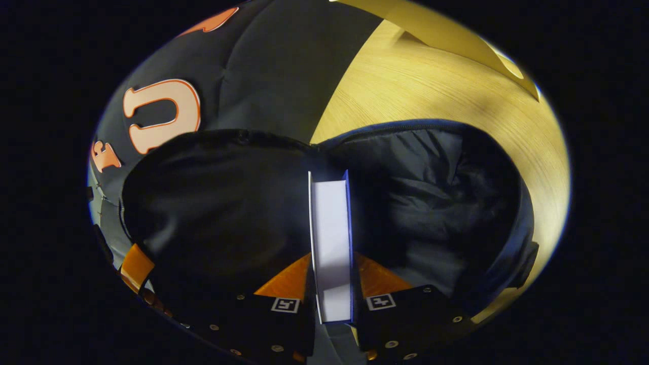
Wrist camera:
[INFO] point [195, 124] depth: 32.8 centimetres.
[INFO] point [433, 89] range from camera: 15.6 centimetres.
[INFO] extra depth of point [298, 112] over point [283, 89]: 9.4 centimetres.
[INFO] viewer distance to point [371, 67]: 26.7 centimetres.
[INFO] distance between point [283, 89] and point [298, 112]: 10.5 centimetres.
